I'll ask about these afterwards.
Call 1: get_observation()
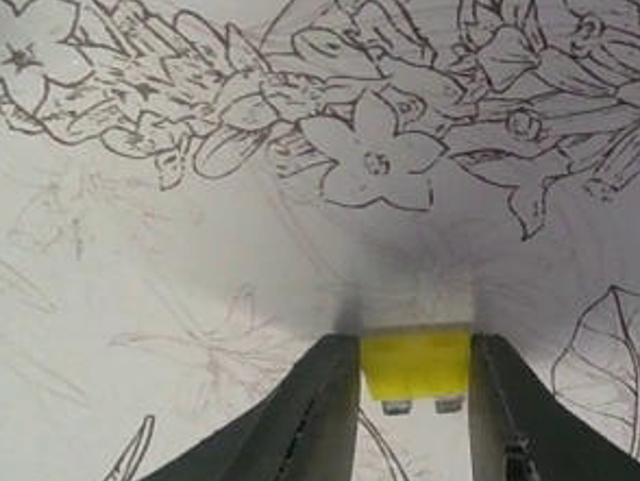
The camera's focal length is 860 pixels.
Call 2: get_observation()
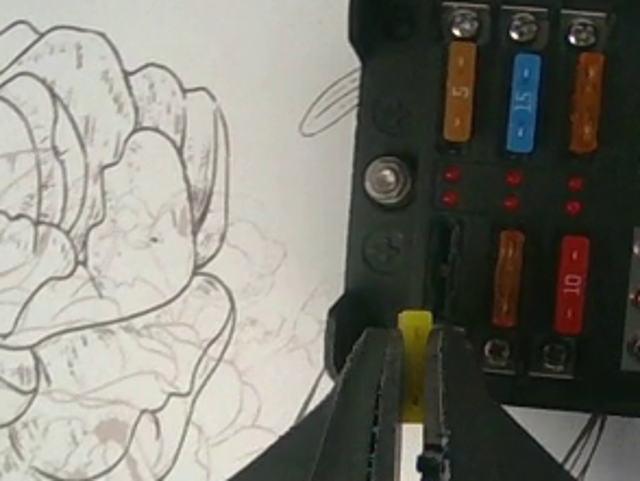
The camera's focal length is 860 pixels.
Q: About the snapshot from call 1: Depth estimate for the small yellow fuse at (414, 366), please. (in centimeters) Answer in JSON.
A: {"result_cm": 14.7}
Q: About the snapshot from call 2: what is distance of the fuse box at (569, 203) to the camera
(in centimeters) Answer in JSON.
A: {"result_cm": 16.9}
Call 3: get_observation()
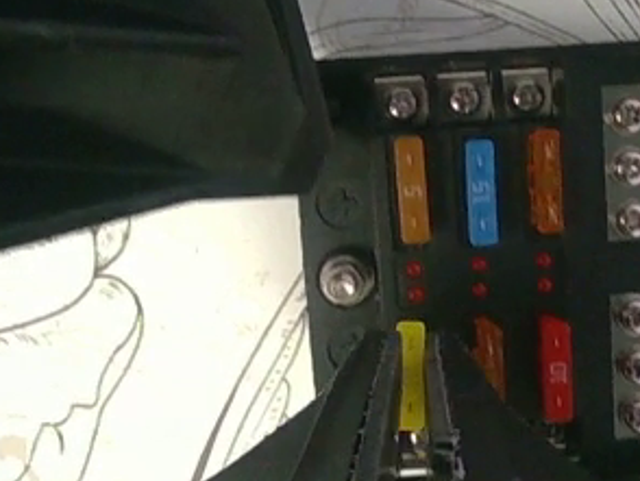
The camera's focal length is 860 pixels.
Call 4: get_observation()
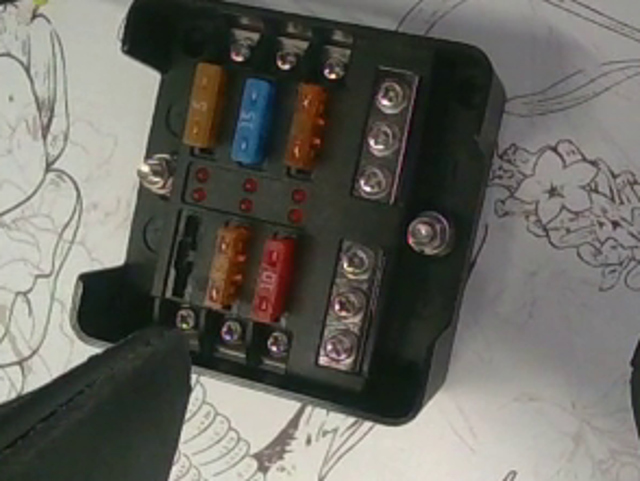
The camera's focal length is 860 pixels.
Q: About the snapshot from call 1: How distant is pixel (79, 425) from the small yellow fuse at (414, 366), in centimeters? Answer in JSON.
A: {"result_cm": 6.6}
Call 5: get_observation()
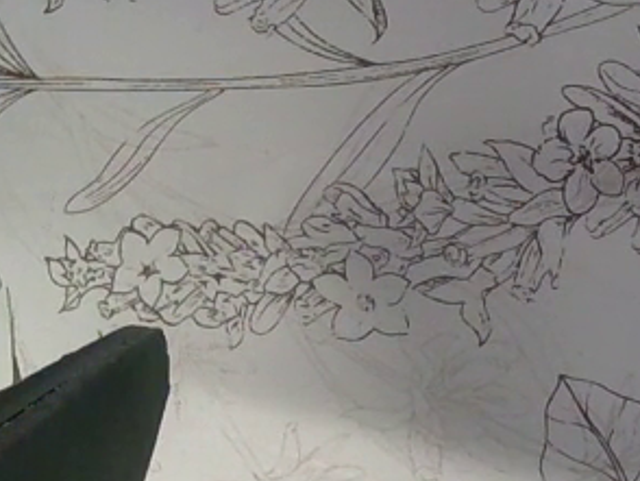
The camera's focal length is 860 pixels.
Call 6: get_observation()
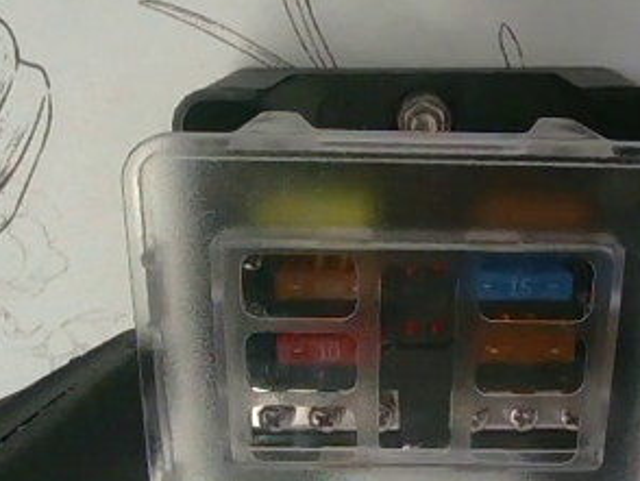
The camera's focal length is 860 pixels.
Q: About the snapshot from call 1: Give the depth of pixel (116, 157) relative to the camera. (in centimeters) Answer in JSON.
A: {"result_cm": 13.3}
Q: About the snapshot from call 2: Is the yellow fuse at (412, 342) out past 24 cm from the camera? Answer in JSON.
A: {"result": false}
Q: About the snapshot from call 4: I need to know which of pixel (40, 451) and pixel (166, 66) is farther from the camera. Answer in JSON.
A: {"result": "pixel (166, 66)"}
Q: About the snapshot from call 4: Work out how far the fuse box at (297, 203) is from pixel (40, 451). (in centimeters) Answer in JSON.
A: {"result_cm": 11.5}
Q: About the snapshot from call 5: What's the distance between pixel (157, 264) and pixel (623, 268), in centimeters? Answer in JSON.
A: {"result_cm": 10.6}
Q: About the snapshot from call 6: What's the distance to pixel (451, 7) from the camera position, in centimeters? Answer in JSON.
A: {"result_cm": 16.9}
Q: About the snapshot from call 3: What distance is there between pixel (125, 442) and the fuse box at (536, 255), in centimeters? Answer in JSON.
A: {"result_cm": 10.3}
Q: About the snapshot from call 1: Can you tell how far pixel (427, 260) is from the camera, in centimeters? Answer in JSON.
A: {"result_cm": 13.9}
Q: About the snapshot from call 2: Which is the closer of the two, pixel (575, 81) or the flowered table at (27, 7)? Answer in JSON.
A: {"result": "pixel (575, 81)"}
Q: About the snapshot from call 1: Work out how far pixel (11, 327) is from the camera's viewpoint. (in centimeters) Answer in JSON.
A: {"result_cm": 15.5}
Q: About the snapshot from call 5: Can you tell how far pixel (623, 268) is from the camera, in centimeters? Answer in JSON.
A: {"result_cm": 17.8}
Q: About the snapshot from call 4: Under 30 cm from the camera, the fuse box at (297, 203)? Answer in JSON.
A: {"result": true}
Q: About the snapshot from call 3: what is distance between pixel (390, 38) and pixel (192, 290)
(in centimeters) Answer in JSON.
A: {"result_cm": 7.0}
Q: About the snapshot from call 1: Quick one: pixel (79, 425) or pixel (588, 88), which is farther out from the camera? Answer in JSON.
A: {"result": "pixel (79, 425)"}
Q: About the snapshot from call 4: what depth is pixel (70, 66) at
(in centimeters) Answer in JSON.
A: {"result_cm": 25.0}
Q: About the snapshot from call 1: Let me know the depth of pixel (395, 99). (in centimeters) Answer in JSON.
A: {"result_cm": 12.3}
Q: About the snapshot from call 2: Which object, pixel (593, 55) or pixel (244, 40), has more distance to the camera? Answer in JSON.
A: {"result": "pixel (244, 40)"}
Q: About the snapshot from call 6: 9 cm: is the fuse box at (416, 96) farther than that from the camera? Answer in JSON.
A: {"result": true}
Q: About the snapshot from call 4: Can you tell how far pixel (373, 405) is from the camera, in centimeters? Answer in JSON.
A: {"result_cm": 19.2}
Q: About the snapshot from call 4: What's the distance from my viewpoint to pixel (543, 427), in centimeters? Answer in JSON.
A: {"result_cm": 21.0}
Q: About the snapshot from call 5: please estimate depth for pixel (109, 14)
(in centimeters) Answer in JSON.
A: {"result_cm": 20.9}
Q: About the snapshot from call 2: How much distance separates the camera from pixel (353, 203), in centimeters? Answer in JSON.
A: {"result_cm": 19.0}
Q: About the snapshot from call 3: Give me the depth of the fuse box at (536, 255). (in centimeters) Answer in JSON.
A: {"result_cm": 15.9}
